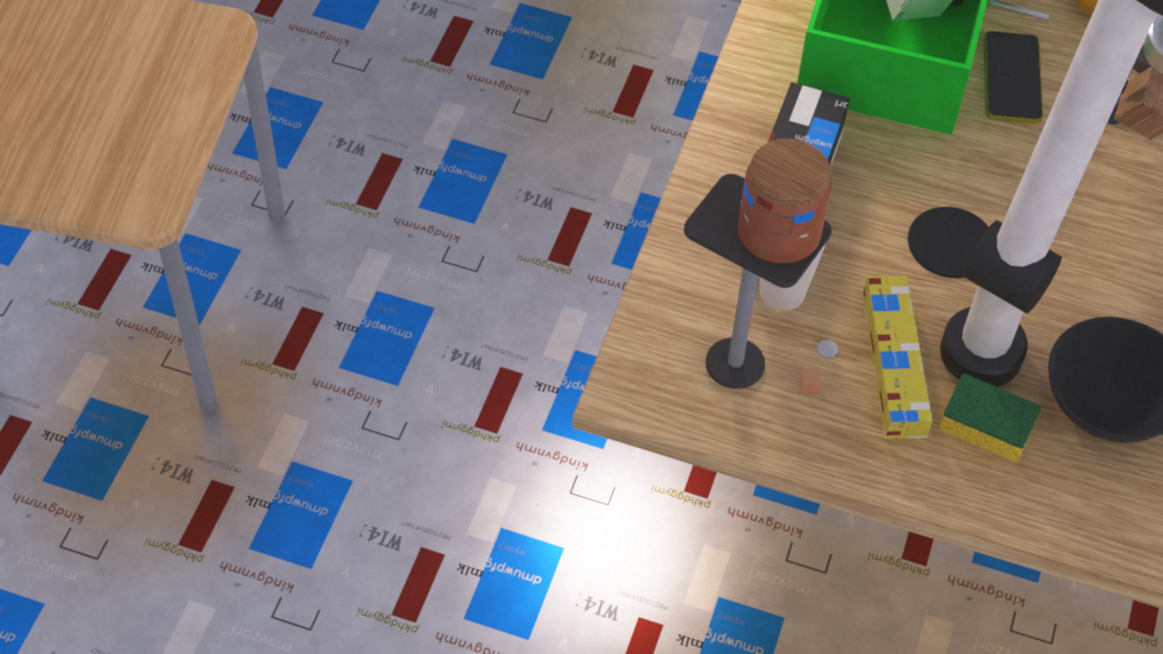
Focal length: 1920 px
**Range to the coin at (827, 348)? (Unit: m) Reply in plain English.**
Roughly 2.19 meters.

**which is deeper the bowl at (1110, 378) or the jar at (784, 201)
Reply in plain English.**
The bowl, it's more distant.

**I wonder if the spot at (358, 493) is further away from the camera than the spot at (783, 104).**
yes

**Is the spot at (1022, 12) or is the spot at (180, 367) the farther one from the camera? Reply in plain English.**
The more distant is the spot at (180, 367).

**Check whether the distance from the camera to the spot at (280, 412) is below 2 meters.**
no

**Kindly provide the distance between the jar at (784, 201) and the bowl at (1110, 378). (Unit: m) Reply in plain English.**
0.54 meters

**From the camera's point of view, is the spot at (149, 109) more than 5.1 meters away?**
no

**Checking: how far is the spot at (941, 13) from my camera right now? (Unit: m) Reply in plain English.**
That's 2.42 meters.

